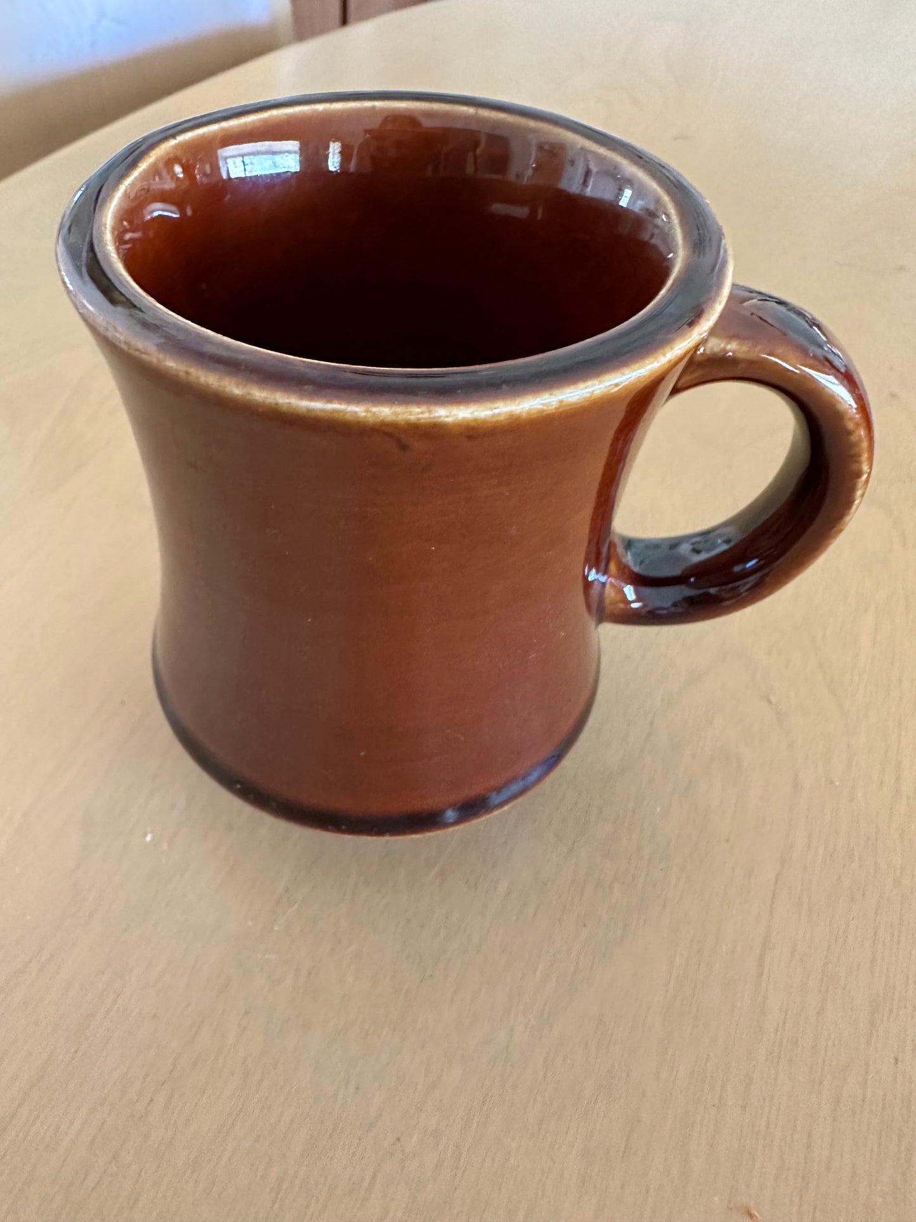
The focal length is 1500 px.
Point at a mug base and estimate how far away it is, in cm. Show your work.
Position in the image: (362, 821)
Edge pixels: (193, 759), (552, 770)
Span in pixels = √((552 − 193)² + (770 − 759)²) = 359 px
Real span ≈ 5.4 cm
Distance = focal length × real span ÷ span in pixels = 1500 × 5.4 ÷ 359 = 22.6 cm
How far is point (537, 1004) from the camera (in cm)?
21.6
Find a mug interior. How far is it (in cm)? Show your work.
Position in the image: (392, 231)
Edge pixels: (104, 221), (676, 246)
Span in pixels = √((676 − 104)² + (246 − 221)²) = 573 px
Real span ≈ 8.6 cm
Distance = focal length × real span ÷ span in pixels = 1500 × 8.6 ÷ 573 = 22.5 cm
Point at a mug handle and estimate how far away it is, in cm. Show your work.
Position in the image: (789, 495)
Edge pixels: (684, 622), (826, 329)
Span in pixels = √((826 − 684)² + (622 − 329)²) = 326 px
Real span ≈ 4.8 cm
Distance = focal length × real span ÷ span in pixels = 1500 × 4.8 ÷ 326 = 22.1 cm
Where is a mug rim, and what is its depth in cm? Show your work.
Position in the image: (399, 384)
Edge pixels: (66, 286), (721, 305)
Span in pixels = √((721 − 66)² + (305 − 286)²) = 655 px
Real span ≈ 7.6 cm
Distance = focal length × real span ÷ span in pixels = 1500 × 7.6 ÷ 655 = 17.4 cm
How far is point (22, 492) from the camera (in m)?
0.28
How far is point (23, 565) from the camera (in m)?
0.27
